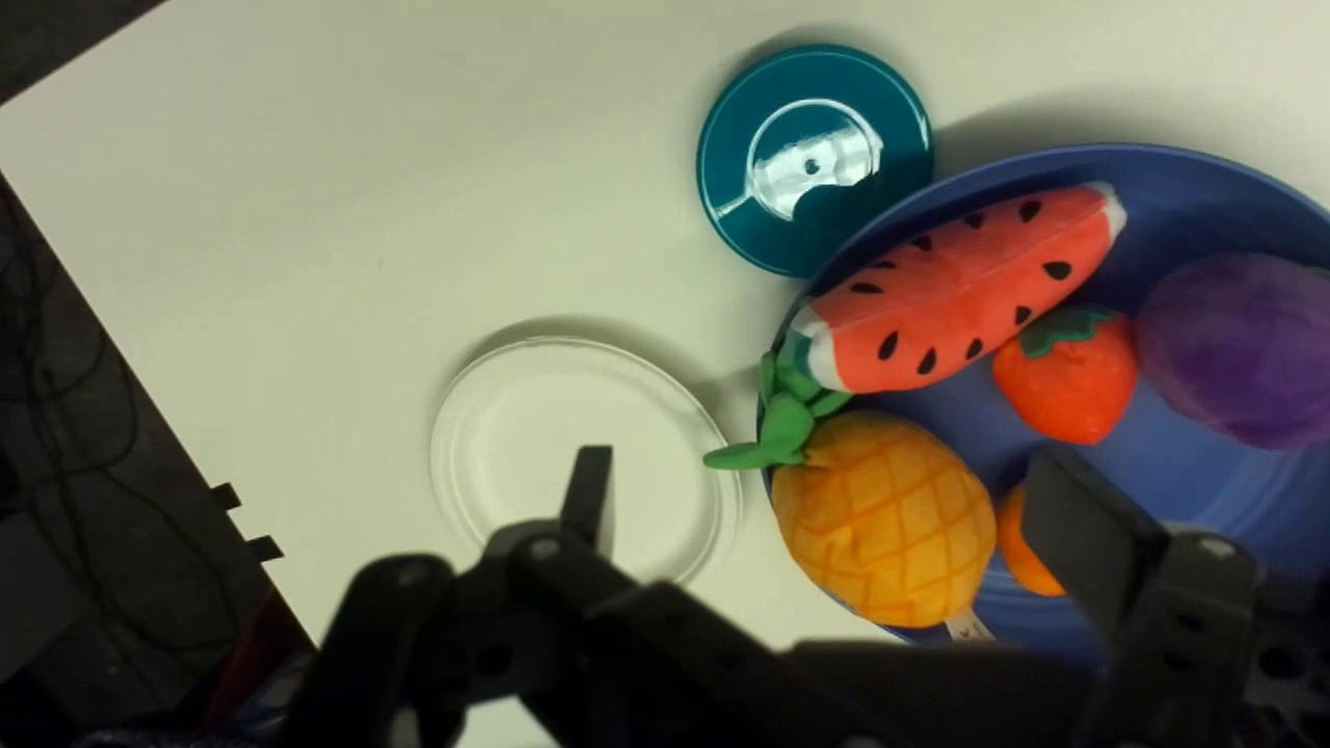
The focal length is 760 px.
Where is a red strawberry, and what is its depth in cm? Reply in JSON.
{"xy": [1068, 375], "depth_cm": 29.2}
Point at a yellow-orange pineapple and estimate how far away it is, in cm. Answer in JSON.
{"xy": [882, 521], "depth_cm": 30.1}
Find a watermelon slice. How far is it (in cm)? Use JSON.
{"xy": [967, 285], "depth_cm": 28.0}
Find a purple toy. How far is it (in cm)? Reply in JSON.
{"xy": [1241, 348], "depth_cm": 25.8}
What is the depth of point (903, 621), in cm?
31.9
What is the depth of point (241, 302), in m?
0.429
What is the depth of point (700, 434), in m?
0.393
